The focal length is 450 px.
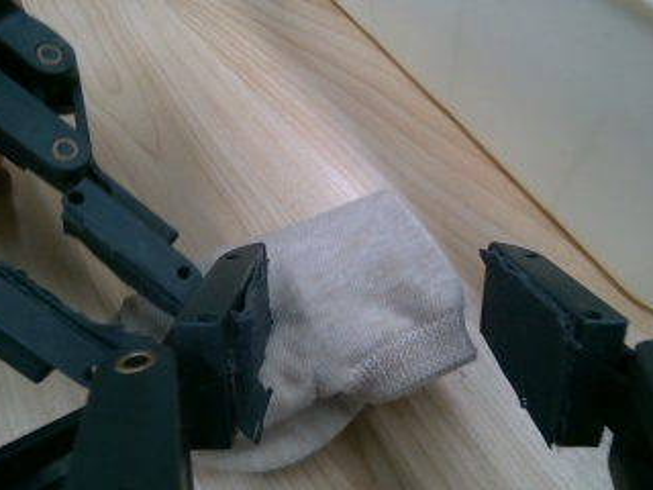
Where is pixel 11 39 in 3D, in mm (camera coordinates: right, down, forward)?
(-69, -45, 98)

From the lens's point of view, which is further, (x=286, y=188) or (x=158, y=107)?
(x=158, y=107)

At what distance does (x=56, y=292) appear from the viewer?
5.89 inches

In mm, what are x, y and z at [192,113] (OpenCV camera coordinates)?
(-57, -56, 191)

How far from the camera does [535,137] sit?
13.4cm

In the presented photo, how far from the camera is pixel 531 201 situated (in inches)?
6.08

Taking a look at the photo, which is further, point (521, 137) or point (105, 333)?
point (521, 137)

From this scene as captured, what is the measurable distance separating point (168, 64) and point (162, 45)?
0.63 inches

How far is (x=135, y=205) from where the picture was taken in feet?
0.356

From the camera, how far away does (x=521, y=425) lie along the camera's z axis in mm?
117

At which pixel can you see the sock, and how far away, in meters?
(356, 292), 0.087 meters

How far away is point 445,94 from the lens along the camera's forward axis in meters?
0.170

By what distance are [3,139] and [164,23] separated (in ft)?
0.535

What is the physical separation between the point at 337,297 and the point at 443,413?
0.057 metres

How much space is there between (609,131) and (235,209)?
0.386ft

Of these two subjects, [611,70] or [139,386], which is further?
[611,70]

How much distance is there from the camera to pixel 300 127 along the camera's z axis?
0.182m

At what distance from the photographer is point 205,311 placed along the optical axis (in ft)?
0.221
